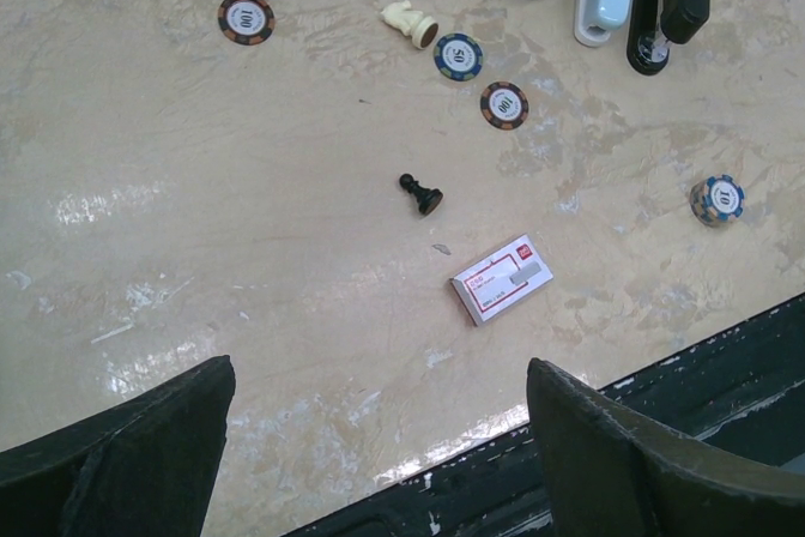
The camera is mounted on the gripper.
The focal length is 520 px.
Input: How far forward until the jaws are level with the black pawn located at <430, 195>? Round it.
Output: 21 cm
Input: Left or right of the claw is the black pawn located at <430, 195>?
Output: right
